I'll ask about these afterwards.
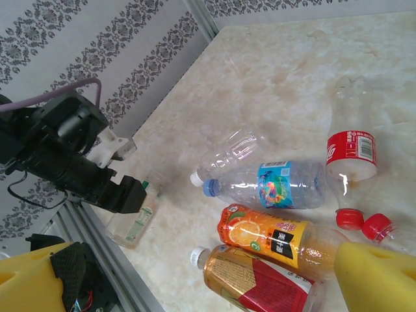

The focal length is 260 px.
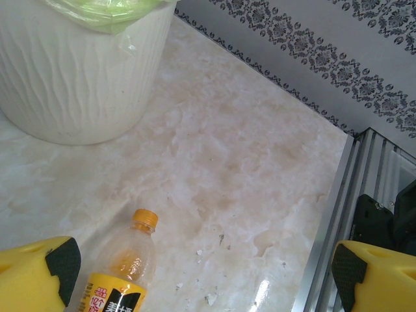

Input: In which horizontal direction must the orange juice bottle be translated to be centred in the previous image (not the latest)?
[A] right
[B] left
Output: B
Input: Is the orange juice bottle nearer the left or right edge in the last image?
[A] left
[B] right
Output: A
